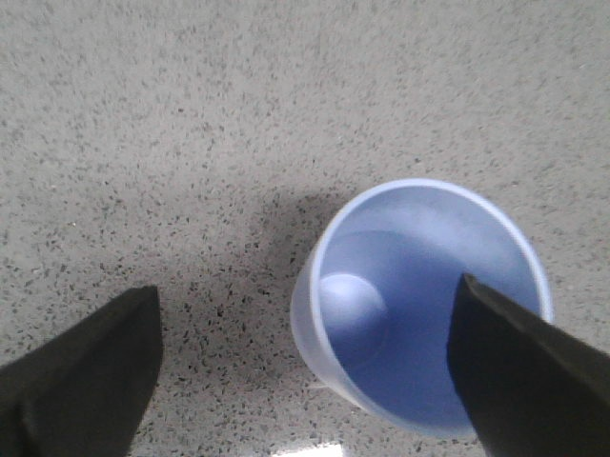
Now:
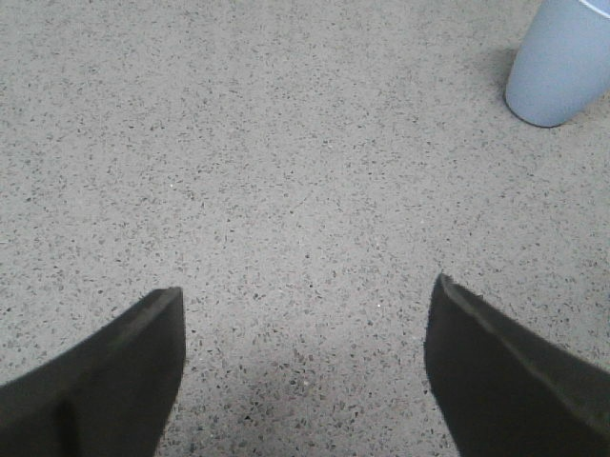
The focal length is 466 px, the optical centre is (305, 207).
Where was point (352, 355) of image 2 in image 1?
out of view
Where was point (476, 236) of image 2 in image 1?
out of view
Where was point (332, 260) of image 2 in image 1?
out of view
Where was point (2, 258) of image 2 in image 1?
out of view
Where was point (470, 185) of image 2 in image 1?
out of view
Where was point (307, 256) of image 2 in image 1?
out of view
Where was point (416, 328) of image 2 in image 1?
out of view
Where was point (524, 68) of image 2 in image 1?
out of view
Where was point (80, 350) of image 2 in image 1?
on the gripper
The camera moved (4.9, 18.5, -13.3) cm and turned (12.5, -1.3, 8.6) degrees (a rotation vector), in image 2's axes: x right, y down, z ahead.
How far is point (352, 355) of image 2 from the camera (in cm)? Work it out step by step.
Match in image 1: out of view, so can't triangulate
Depth: about 26.1 cm
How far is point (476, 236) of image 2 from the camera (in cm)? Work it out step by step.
Match in image 1: out of view, so can't triangulate
Depth: about 31.2 cm
